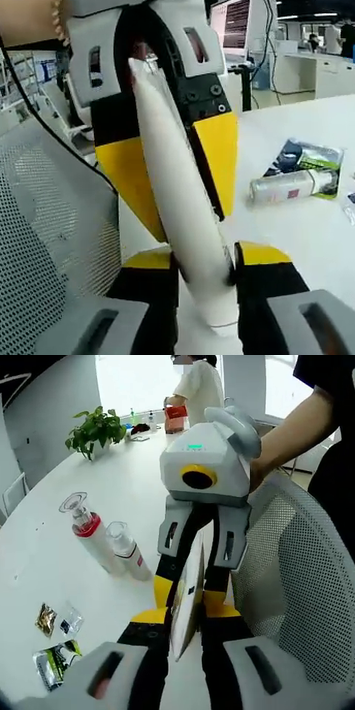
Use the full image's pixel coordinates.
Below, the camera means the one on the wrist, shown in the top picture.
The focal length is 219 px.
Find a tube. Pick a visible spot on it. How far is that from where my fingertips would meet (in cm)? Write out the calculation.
Where the fingertips would meet: pixel (226, 238), depth: about 12.8 cm
Tube: pixel (180, 201), depth: about 7.9 cm
Forward = object depth - fingertip depth = 7.9 - 12.8 = -4.9 cm
Right of the fingertips: about -2.2 cm
Down from the fingertips: about -3.6 cm
Total distance = sqrt(forward^2 + right^2 + down^2) = sqrt((-4.9)^2 + (-2.2)^2 + (-3.6)^2) = 6.5 cm
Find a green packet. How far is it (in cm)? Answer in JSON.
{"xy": [309, 160], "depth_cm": 34.8}
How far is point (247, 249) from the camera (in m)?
0.096
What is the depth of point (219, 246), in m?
0.084
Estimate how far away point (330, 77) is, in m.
2.435
